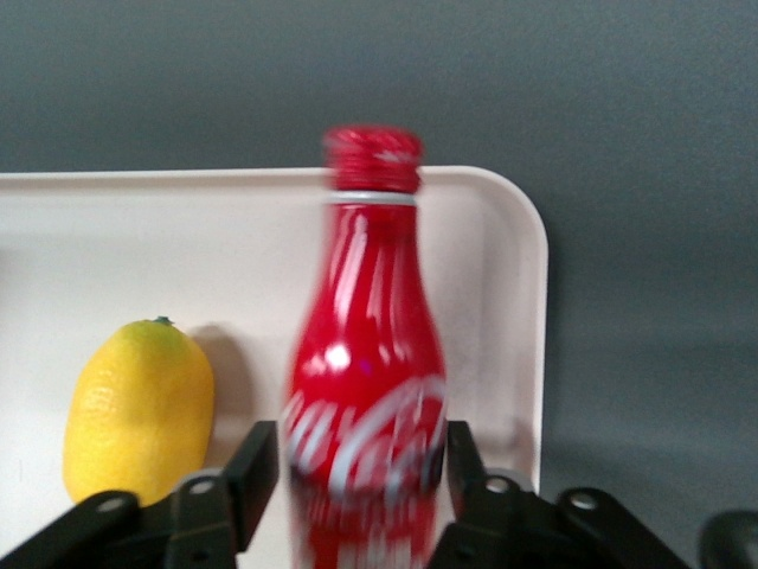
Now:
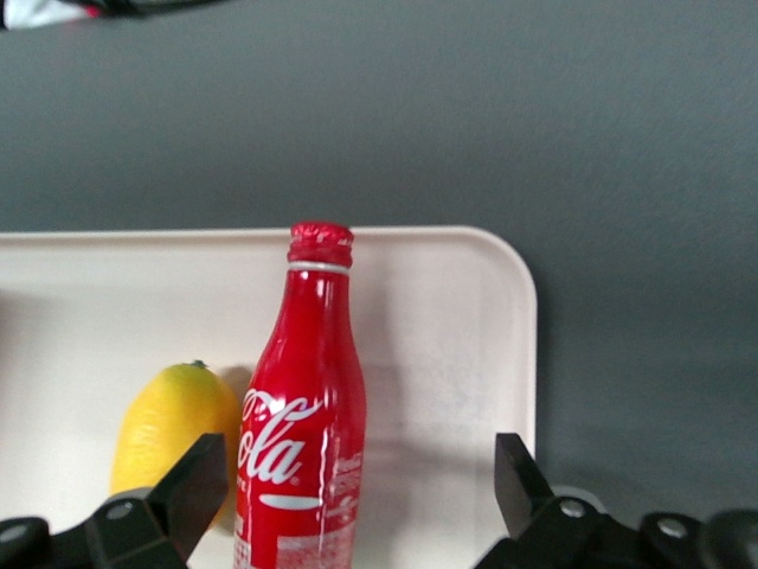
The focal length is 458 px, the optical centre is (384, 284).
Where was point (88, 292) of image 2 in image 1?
[40, 242]
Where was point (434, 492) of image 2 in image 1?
hidden
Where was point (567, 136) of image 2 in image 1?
[587, 65]
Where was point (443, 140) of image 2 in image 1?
[444, 69]
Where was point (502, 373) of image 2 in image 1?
[507, 333]
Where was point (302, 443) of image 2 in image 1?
moved
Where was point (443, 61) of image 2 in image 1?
out of view
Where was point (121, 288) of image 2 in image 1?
[78, 238]
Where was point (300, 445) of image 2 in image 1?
moved
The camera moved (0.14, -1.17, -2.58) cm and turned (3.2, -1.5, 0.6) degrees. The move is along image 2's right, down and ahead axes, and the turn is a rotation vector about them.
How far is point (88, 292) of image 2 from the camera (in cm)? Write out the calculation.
In image 1: (40, 242)
Lens distortion: small
Without the rotation = (40, 242) rotated by (-3.2, 1.5, -0.6) degrees = (59, 272)
Disparity in x = 59 - 88 = -29 px
Pixels from centre = 59 - 384 = -325 px
Depth = (focal length * move right - pixels from centre * move ahead) / disparity = (458 * 0.14 - (-325) * (-2.58)) / (-29) = (64.12 - 838.5) / (-29) = -774.38 / (-29) = 26.7 cm
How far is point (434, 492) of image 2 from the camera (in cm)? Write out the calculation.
In image 1: hidden, so can't triangulate
Depth: about 21.6 cm
